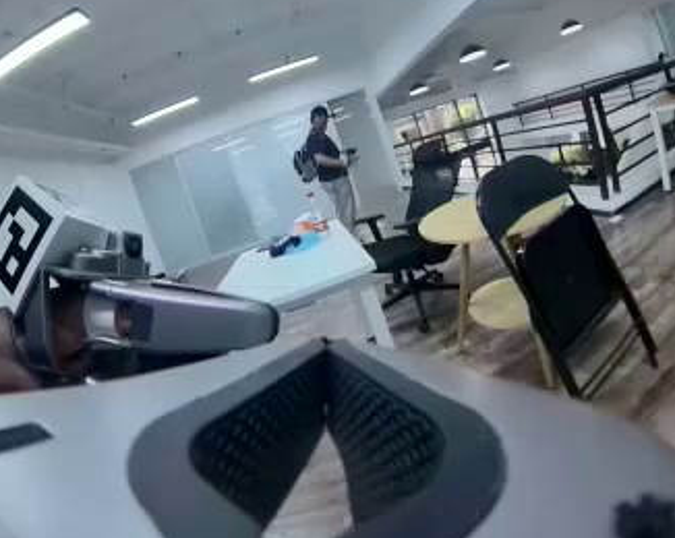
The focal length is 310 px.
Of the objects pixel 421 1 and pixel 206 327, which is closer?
pixel 206 327

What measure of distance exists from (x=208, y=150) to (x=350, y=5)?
372.2 cm

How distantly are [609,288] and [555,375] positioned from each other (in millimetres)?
410

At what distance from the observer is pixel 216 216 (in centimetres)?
574.8

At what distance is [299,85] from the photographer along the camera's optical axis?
5.061 m

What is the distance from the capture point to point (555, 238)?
0.916 m

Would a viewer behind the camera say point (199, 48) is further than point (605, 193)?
Yes

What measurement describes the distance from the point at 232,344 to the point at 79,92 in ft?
20.151

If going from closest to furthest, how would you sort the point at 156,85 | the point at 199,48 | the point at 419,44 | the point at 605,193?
the point at 605,193 < the point at 419,44 < the point at 199,48 < the point at 156,85

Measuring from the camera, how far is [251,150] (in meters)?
5.401

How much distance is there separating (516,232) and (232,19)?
4728 mm

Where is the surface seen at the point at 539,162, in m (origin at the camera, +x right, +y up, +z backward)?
(0.737, 0.348, -0.968)

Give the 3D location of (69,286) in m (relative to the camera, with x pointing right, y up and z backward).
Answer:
(-0.160, -0.020, -0.158)

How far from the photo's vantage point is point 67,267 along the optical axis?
0.158 metres

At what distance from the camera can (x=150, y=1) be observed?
2387mm

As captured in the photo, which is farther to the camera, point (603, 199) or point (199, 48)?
point (199, 48)

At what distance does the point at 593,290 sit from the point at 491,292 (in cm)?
49.7

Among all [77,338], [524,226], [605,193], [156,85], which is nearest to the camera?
[77,338]

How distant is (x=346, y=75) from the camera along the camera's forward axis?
5062 millimetres

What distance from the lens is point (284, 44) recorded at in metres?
4.620

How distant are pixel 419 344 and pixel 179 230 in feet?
17.943

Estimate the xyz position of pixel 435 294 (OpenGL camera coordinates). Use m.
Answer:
(0.701, -0.201, -2.242)

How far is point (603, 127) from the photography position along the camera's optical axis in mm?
1844
